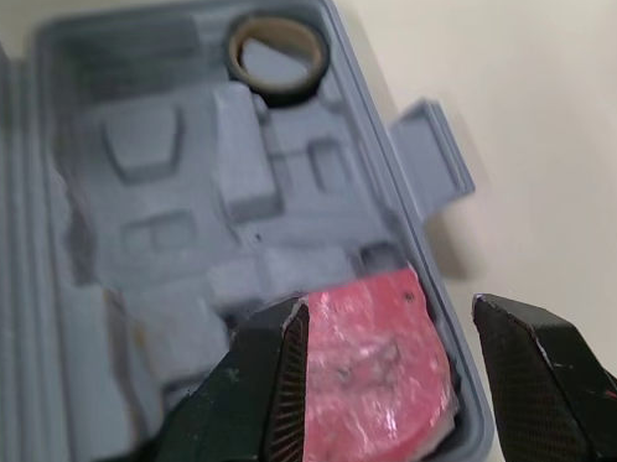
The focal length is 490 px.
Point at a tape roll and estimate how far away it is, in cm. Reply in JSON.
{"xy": [278, 31], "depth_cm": 20.2}
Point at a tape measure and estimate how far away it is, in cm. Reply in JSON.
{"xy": [366, 384], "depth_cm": 14.3}
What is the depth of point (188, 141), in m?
0.183
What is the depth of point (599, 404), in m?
0.063
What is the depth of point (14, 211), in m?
0.154
